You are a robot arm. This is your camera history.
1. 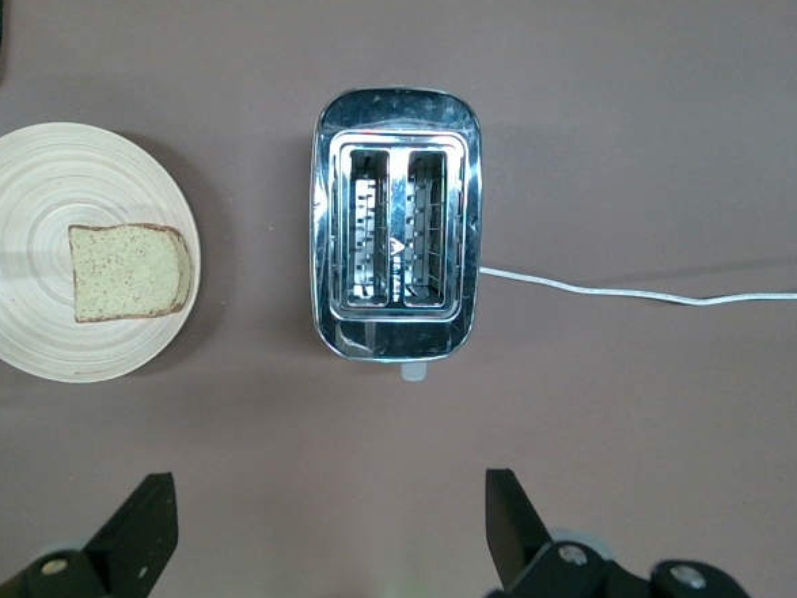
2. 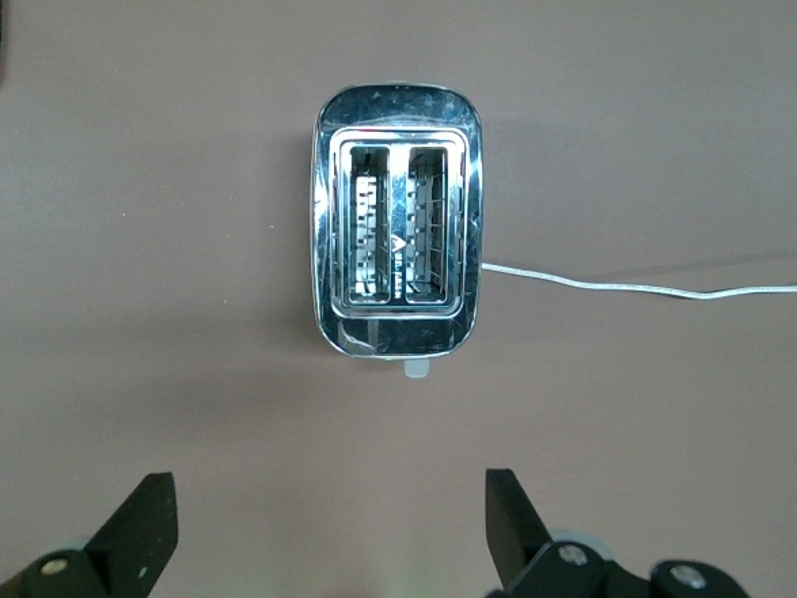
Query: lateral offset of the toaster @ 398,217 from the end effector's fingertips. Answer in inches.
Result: The left-right offset of the toaster @ 398,217 with respect to the end effector is 1.7 in to the right.
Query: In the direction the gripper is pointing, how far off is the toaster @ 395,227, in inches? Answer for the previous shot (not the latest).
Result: The approach depth from the fingertips to the toaster @ 395,227 is about 12.8 in.
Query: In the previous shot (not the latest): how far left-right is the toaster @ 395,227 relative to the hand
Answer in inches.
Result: Seen from the wrist camera, the toaster @ 395,227 is offset from the fingertips by 1.6 in to the right.
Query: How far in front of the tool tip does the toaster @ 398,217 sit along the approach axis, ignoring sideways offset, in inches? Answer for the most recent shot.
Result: Counting only the direction the gripper points, the toaster @ 398,217 is ahead of the jaw tips by 12.8 in.
